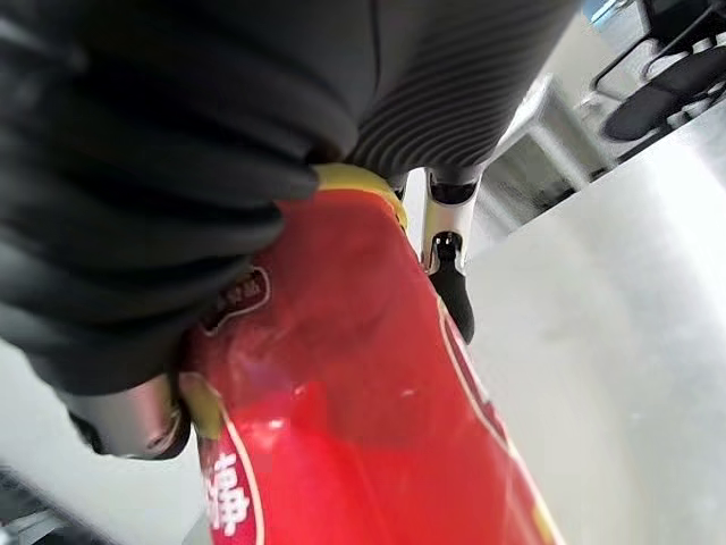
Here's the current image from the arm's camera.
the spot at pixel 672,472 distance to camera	6.9 in.
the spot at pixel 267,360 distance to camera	2.7 in.
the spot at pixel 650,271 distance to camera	11.2 in.
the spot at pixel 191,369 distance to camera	2.9 in.
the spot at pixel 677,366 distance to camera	8.4 in.
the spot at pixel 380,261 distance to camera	3.0 in.
